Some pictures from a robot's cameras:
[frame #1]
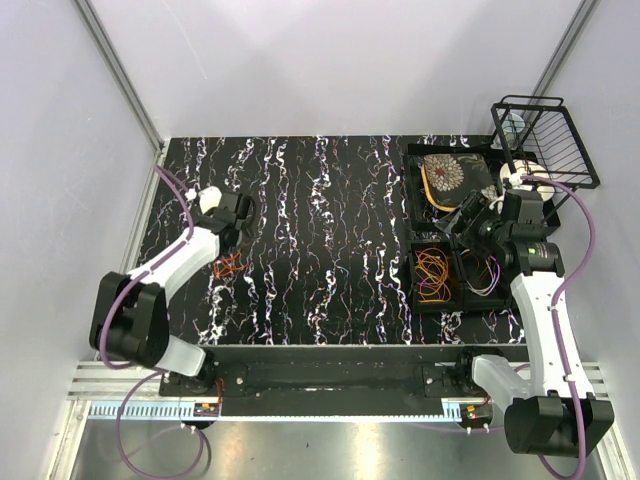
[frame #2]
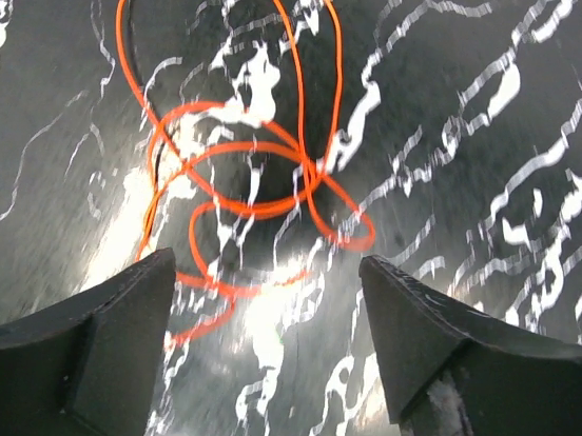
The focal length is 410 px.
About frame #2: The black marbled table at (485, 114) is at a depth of 8.5 inches.
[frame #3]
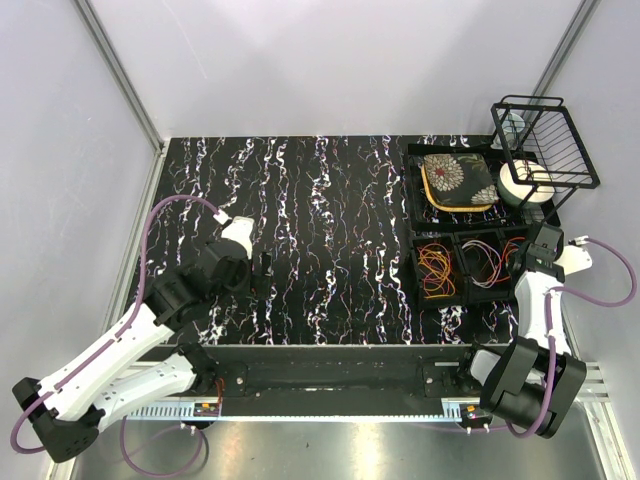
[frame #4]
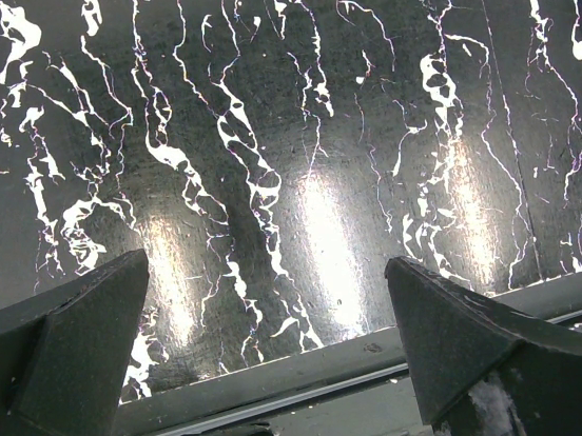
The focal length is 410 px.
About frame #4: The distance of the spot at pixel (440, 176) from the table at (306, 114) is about 4.6 inches.
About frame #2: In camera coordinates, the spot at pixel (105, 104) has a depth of 8.0 inches.
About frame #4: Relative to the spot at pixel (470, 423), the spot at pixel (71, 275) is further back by 8.2 inches.
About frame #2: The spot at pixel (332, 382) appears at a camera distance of 9.5 inches.
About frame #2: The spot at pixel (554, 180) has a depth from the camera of 8.9 inches.
